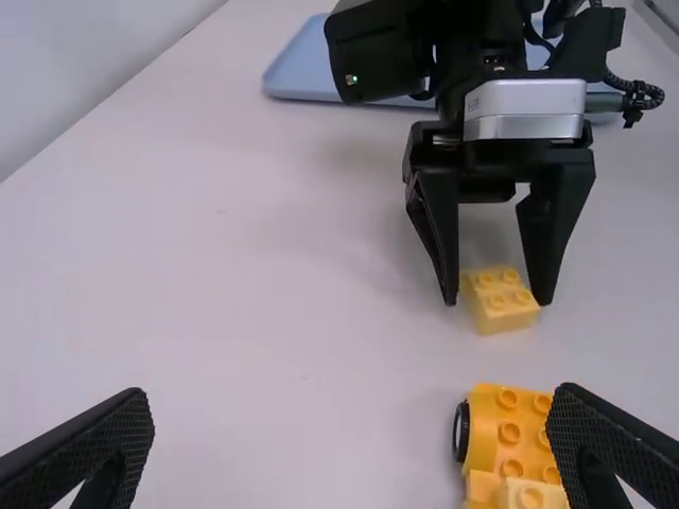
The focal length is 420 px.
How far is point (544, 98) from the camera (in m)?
0.168
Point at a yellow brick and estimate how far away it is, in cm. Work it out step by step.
Position in the image: (501, 302)
Edges: (494, 267), (505, 331)
Span in pixels = √((505 − 494)² + (331 − 267)²) = 65 px
Actual span ≈ 3.9 cm
Depth = focal length × actual span ÷ span in pixels = 420 × 3.9 ÷ 65 = 25.2 cm
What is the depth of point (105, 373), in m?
0.232
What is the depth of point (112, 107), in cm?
44.9
